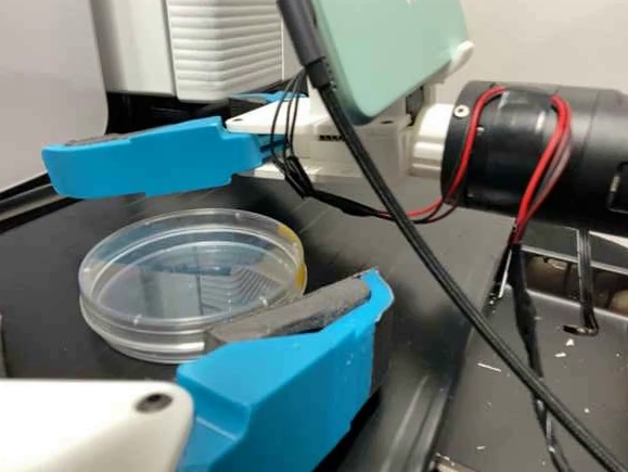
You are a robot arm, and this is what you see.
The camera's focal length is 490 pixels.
<question>Of the two, pixel <235, 271> and pixel <581, 175>, which is closest to the camera? Reply in plain English.</question>
<answer>That would be pixel <581, 175>.</answer>
<question>Which is further into the scene, pixel <356, 75> or pixel <258, 240>? Reply in plain English.</question>
<answer>That would be pixel <258, 240>.</answer>
<question>Pixel <515, 142> closer than 0.24 m to the lens?</question>
<answer>Yes</answer>
